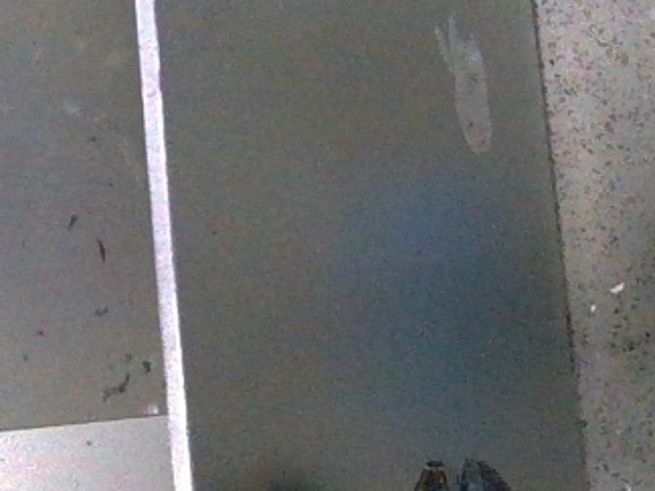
- sensor-to-trackpad at pixel (9, 199) distance: 23.6 centimetres
- camera range to pixel (94, 431): 22.9 centimetres
- viewer distance to pixel (635, 380): 27.7 centimetres
